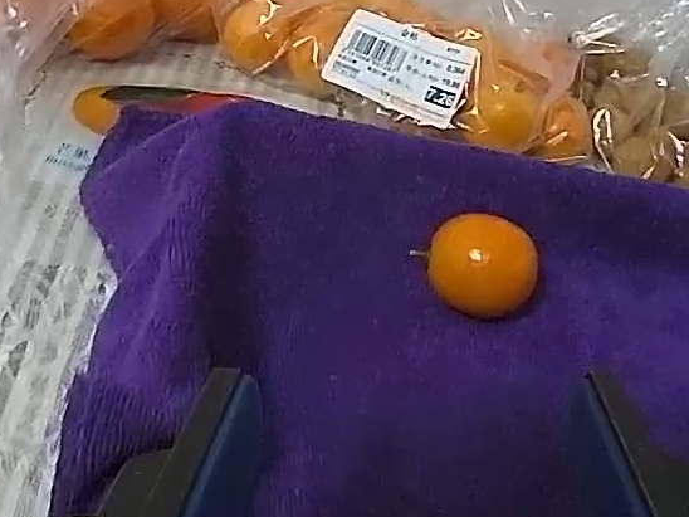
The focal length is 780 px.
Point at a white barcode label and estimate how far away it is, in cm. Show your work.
Pixel: (416, 76)
Opposite edges: (338, 42), (464, 92)
Size in pixels = sqrt((464 - 338)^2 + (92 - 42)^2) = 136 px
Physical size ≈ 5.8 cm
Depth = focal length * physical size / size in pixels = 780 * 5.8 / 136 = 33.3 cm
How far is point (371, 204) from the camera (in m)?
0.24
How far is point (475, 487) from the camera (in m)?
0.19
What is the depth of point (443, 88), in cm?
31.8
